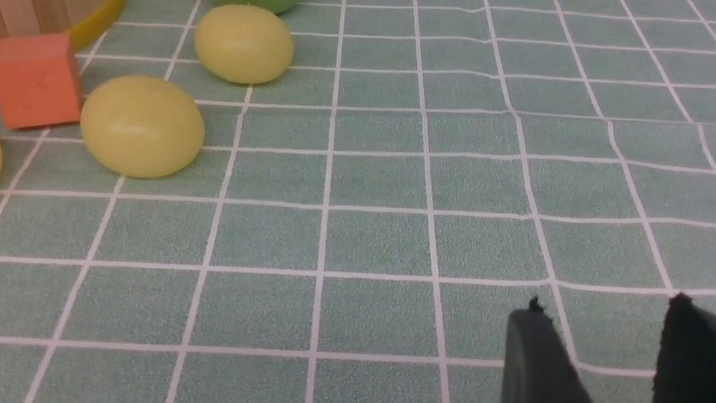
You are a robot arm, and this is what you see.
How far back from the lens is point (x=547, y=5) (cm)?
Around 47.1 centimetres
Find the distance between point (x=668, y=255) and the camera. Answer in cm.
Around 29.1 centimetres
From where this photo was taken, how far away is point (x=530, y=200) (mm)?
Around 311 millimetres
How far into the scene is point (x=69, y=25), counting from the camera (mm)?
Around 410 millimetres
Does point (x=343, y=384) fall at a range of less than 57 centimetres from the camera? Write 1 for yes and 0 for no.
1
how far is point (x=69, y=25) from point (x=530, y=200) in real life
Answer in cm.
Around 29.3 centimetres
